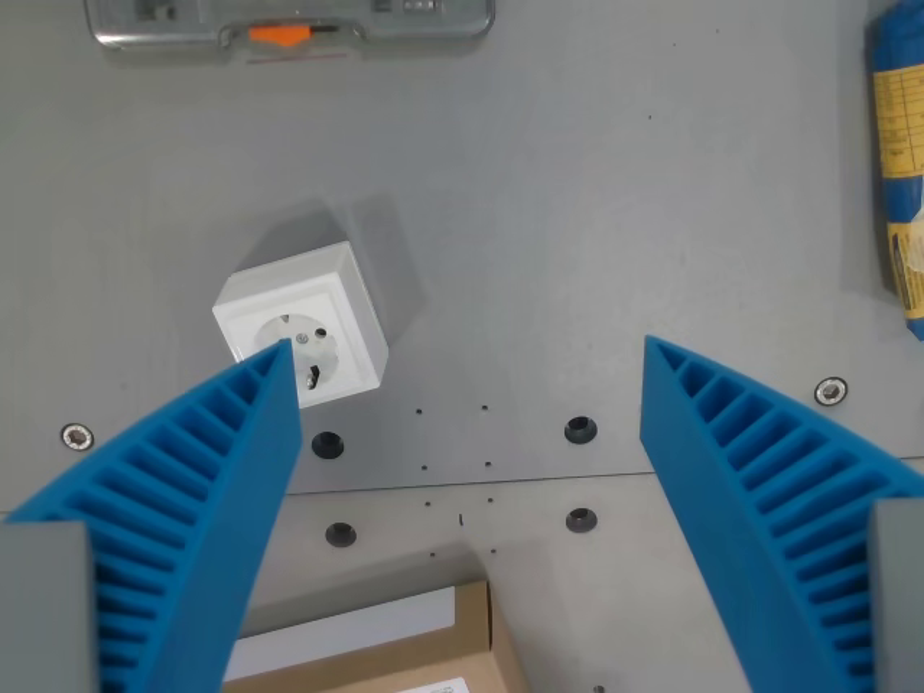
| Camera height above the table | 415 millimeters |
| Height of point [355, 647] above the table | 37 millimeters |
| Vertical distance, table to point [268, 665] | 34 millimeters |
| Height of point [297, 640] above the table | 18 millimeters |
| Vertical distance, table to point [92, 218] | 0 millimeters |
